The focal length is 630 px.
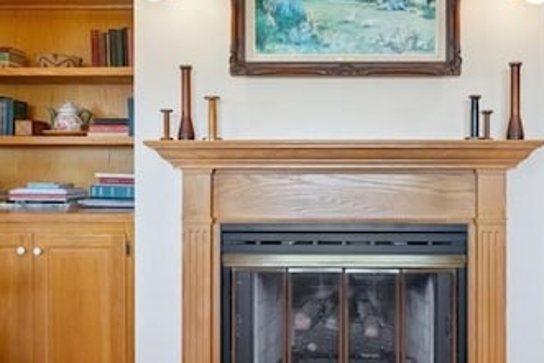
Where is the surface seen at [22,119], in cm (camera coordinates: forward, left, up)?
(341, 127, 32)

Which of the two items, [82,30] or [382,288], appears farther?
[82,30]

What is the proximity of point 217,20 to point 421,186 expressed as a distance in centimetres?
112

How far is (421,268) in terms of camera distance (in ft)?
8.54

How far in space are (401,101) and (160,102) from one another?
1037 mm

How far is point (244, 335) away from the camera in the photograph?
2735 mm

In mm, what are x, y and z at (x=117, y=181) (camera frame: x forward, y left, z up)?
(3054, 710, 2)

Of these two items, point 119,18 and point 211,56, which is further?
point 119,18

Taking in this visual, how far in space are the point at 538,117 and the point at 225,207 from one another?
137cm

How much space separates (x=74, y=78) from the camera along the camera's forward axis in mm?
3338

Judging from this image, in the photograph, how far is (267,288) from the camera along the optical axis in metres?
2.73

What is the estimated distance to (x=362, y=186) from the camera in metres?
2.59

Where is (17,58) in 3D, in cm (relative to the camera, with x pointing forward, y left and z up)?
(332, 126, 62)

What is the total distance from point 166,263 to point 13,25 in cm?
168

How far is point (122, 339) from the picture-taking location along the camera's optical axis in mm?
2921

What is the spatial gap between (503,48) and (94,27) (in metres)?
2.14

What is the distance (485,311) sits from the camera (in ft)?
8.33

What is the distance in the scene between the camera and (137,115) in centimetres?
280

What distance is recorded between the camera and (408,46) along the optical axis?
2626mm

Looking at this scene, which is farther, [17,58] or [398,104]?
[17,58]

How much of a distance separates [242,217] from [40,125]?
1372 mm
